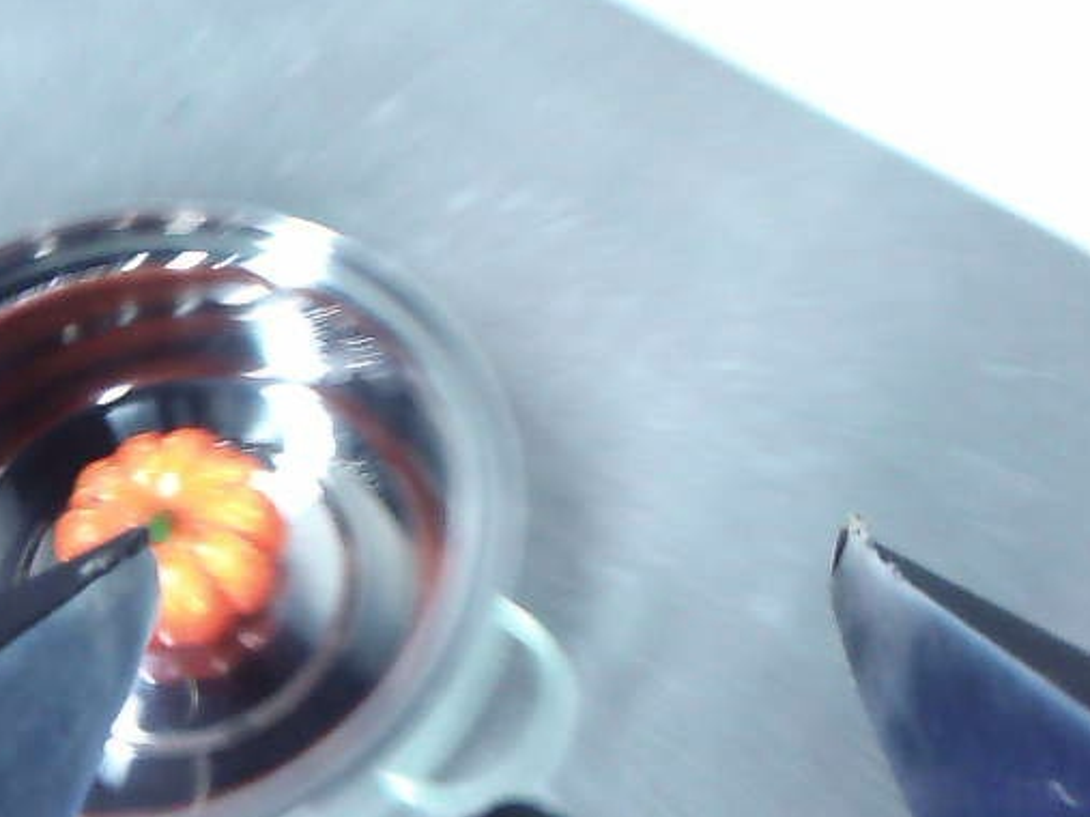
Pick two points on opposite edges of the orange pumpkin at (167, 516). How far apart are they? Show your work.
Real span ~ 7.9 cm
Edges: (101, 460), (267, 601)
Span in pixels = sqrt((267 - 101)**2 + (601 - 460)**2) = 218 px
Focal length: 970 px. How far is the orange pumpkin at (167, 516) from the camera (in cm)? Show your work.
Distance = focal length * real span / span in pixels = 970 * 7.9 / 218 = 35.2 cm
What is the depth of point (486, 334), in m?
0.53
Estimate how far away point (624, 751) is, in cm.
42.5
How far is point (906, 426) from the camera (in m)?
0.53
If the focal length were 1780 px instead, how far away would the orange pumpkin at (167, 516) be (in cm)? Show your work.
Distance = focal length * real span / span in pixels = 1780 * 7.9 / 218 = 64.5 cm
